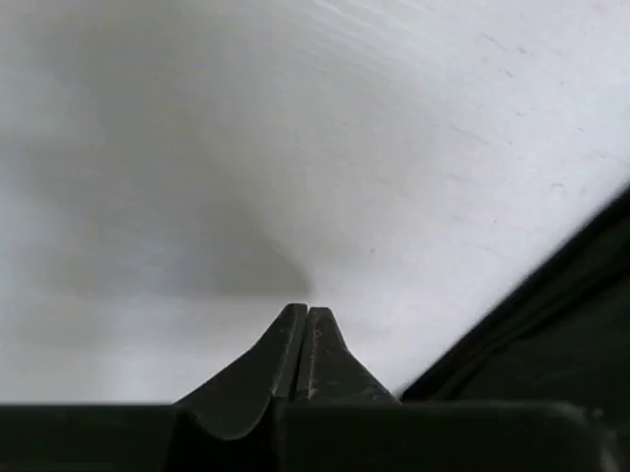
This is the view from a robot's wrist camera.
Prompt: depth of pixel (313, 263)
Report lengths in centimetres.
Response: About 15 cm.

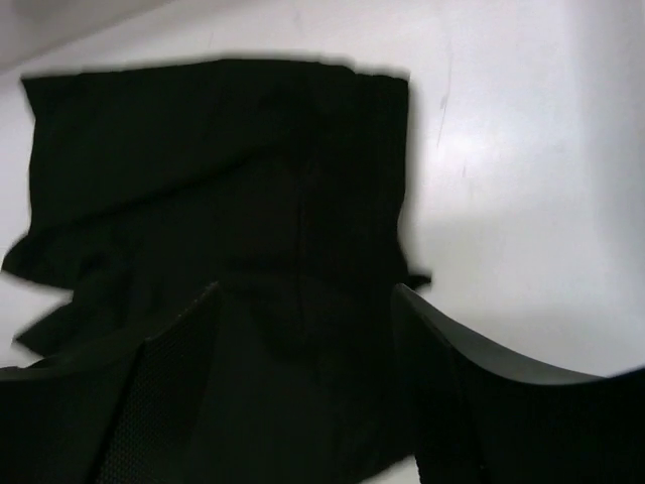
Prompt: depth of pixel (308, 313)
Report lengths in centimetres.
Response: About 36 cm.

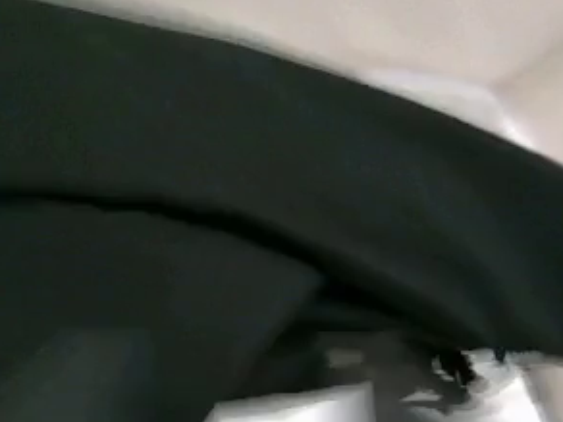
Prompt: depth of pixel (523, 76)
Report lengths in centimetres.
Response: About 95 cm.

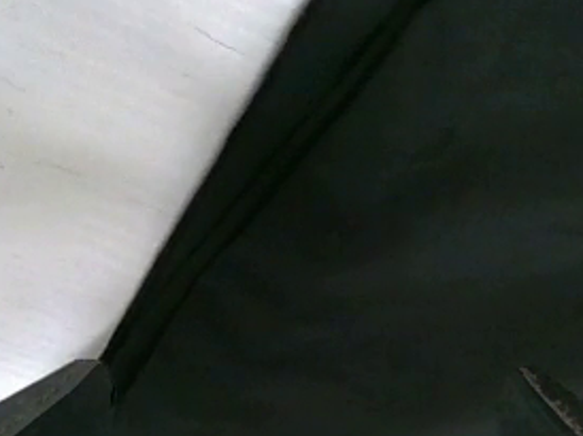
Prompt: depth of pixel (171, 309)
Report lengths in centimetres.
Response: About 21 cm.

